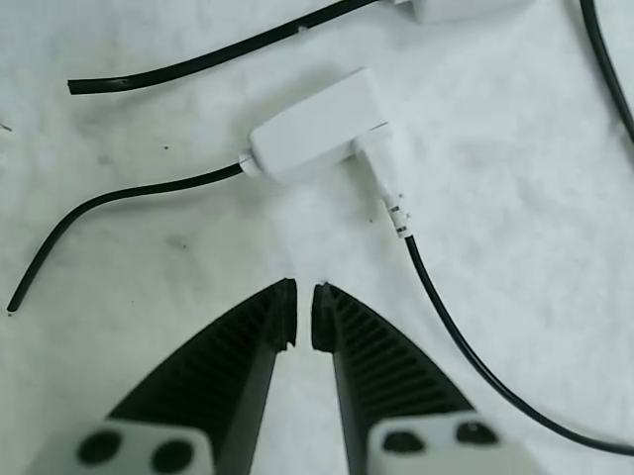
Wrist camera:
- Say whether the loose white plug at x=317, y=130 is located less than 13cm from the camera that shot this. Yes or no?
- No.
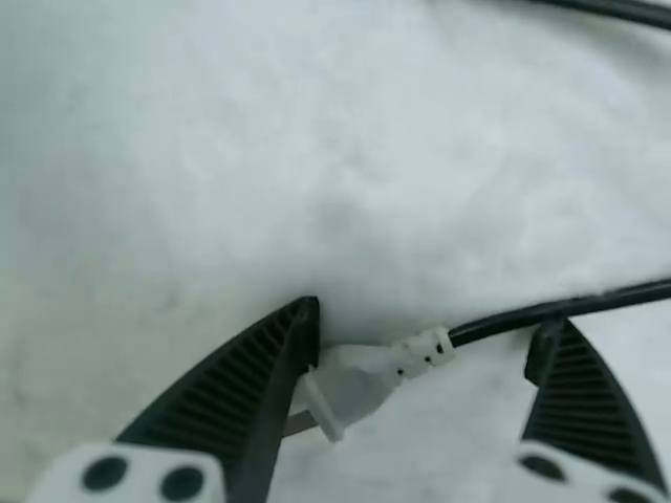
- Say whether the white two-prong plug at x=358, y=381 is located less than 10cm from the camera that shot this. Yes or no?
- No.
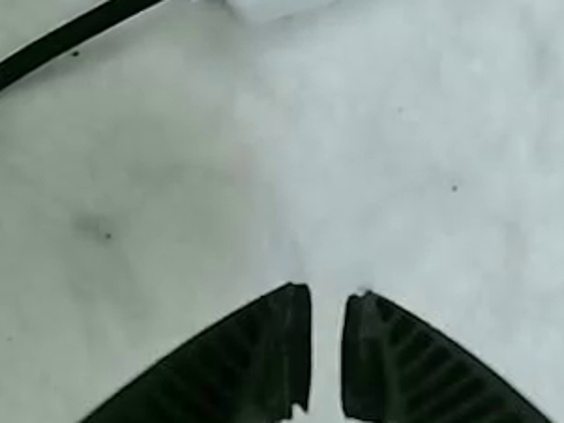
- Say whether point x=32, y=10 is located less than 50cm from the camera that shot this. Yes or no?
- Yes.
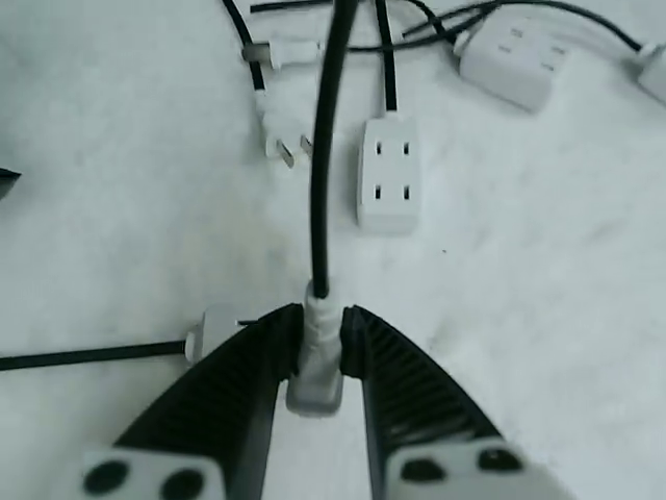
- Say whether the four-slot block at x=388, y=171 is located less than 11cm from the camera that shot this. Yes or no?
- No.
